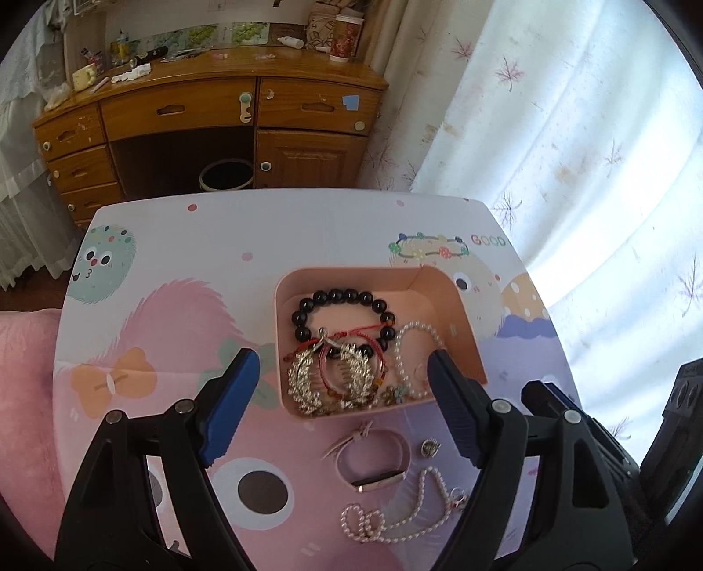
Q: What is the distance between the camera and point (303, 66)? Use cm. Roughly is fine. Leave out the unit.
A: 58
Q: What is the distance between the camera and point (449, 120)? Use cm. Roughly is fine. Leave out the unit.
A: 40
Q: What is the distance between the camera and point (412, 210)? Use cm. Roughly is fine. Leave out the unit.
A: 39
